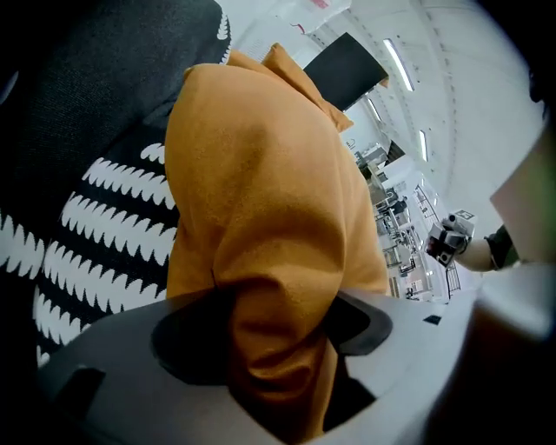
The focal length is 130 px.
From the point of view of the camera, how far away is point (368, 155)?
419.0 centimetres

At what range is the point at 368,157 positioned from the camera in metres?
4.21

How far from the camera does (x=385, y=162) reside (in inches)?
156.30

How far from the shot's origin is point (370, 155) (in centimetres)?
414.9
